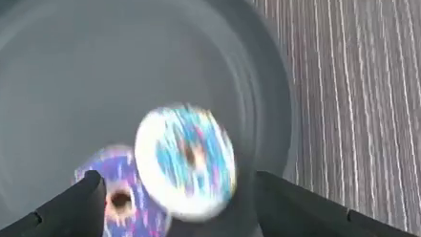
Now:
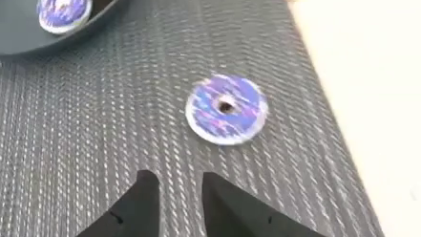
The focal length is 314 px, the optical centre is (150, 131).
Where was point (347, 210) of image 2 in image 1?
out of view
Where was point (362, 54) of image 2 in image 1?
out of view
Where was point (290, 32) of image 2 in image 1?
out of view
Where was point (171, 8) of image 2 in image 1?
out of view
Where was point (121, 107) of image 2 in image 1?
out of view
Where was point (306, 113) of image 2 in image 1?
out of view
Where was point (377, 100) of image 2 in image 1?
out of view
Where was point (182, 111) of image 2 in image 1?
out of view
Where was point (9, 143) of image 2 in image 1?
out of view
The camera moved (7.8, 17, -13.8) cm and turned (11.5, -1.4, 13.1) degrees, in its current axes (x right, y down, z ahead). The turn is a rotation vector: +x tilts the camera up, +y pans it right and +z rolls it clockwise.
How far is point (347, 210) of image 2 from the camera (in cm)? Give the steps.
Match in image 1: out of view, so can't triangulate
Depth ≈ 17.5 cm
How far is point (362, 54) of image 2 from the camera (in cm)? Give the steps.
Match in image 1: out of view, so can't triangulate
Depth ≈ 21.3 cm
